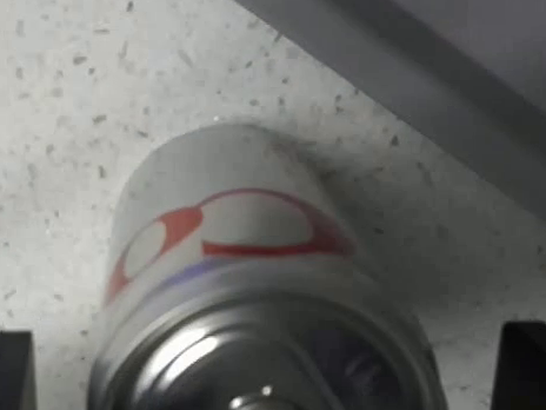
far object the point at column 161, row 191 vs the point at column 54, row 284 = point at column 54, row 284
the point at column 0, row 396 vs the point at column 31, row 160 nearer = point at column 0, row 396
sensor-to-point at column 146, row 33 distance (cm) = 21.2
